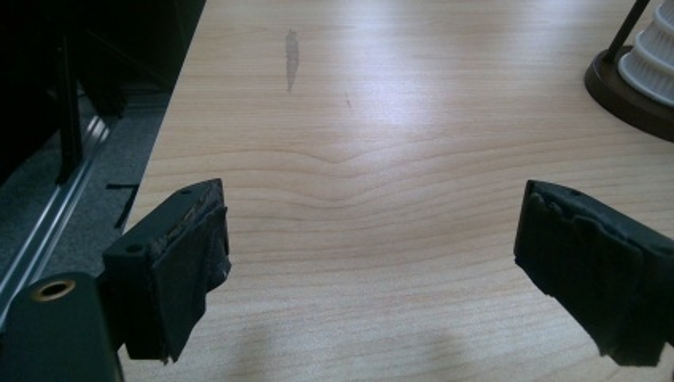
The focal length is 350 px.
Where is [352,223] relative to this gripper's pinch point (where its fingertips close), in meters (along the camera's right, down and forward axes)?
(-0.004, 0.007, 0.034)

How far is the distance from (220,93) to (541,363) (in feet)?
0.673

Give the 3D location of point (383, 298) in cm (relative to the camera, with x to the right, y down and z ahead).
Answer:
(1.7, 3.9, 12.4)

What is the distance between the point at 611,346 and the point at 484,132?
143 mm

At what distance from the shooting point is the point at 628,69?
0.694 ft

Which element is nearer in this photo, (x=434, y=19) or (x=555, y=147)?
(x=555, y=147)

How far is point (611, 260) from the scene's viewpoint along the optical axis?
0.066 metres

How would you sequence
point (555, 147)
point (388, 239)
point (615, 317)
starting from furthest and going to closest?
point (555, 147), point (388, 239), point (615, 317)

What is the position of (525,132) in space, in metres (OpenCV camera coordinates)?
(0.107, -0.032, 0.193)

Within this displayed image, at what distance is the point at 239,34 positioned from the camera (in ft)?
0.870

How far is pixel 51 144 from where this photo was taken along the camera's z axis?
123.8cm

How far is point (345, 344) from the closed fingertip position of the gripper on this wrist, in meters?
0.045

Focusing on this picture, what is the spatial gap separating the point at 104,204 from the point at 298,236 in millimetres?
1180

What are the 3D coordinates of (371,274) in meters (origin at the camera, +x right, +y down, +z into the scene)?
(0.014, 0.032, 0.130)

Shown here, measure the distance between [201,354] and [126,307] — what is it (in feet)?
0.179

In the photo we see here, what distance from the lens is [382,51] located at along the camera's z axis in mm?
254

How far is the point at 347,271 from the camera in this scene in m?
0.131

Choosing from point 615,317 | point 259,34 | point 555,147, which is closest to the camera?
point 615,317

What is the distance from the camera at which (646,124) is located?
7.67 inches

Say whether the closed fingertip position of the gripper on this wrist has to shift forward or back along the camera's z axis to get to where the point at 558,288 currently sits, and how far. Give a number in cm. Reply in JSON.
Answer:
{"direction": "back", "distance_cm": 3.2}

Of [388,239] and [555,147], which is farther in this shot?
[555,147]

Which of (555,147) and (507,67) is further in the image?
(507,67)

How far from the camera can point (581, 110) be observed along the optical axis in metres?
0.211

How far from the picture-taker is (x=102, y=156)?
1.222 m

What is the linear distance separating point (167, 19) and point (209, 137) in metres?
1.172

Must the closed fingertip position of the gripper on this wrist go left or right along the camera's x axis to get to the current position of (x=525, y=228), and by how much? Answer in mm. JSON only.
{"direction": "right", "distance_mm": 39}
